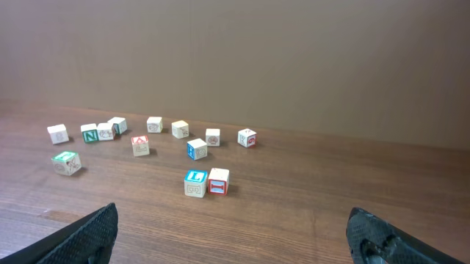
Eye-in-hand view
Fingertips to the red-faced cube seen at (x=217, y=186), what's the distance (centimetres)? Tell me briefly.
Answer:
Estimated at 29.1 cm.
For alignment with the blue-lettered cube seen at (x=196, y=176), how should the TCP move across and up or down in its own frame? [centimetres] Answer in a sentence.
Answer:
It's 5.9 cm left and 15.1 cm down in the gripper's frame.
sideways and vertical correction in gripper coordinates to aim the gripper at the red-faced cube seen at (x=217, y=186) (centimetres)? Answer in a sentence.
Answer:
It's 2.5 cm left and 16.7 cm down in the gripper's frame.
